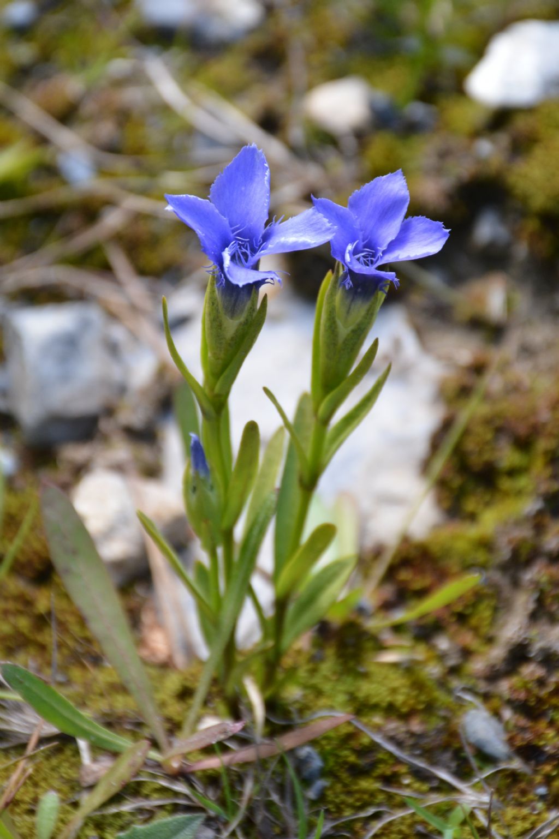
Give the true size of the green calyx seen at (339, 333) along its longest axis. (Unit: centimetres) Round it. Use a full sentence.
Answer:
In the real world, the longest dimension of the green calyx seen at (339, 333) is about 3 centimetres.
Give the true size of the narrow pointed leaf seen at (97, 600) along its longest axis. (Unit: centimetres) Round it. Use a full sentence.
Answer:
In the real world, the longest dimension of the narrow pointed leaf seen at (97, 600) is about 6 centimetres.
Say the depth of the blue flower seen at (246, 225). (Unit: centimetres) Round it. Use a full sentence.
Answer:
The blue flower seen at (246, 225) lies at roughly 21 centimetres from the camera.
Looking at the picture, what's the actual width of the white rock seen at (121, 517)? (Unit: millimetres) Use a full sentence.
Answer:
A grasp on the white rock seen at (121, 517) requires a jaw opening of about 23 millimetres.
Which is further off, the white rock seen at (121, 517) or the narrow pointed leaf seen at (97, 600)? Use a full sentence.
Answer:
Of the white rock seen at (121, 517) and the narrow pointed leaf seen at (97, 600), the one sitting further away is the white rock.
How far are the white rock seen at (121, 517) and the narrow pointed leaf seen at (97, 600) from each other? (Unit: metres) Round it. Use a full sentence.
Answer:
The real-world distance between the white rock seen at (121, 517) and the narrow pointed leaf seen at (97, 600) is approximately 0.05 metres.
